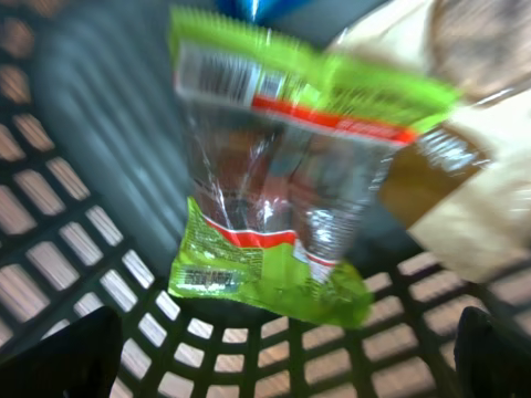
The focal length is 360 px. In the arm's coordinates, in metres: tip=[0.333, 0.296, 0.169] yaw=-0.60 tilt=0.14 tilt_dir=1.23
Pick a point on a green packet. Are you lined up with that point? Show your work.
Green packet: pixel (290, 182)
Going straight down, the gripper lands at: (289, 205)
Gap right in the image ≈ 0.000 m
Gap up in the image ≈ 0.012 m
Image right, in the arm's axes = (cos(yaw), sin(yaw)) = (cos(-0.60), sin(-0.60)) = (0.825, -0.565)
Image up, in the arm's axes = (-sin(yaw), cos(yaw)) = (0.565, 0.825)
Move = gap right × image right + gap up × image up = 0.000 × (0.825, -0.565) + 0.012 × (0.565, 0.825) = (0.007, 0.010) m
New position = tip + move = (0.333, 0.296) + (0.007, 0.010) = (0.340, 0.306) m
Distance to move = √(0.007² + 0.010²) = 0.012 m
Lined up (within 0.02 m)? 0.012 < 0.02, so yes
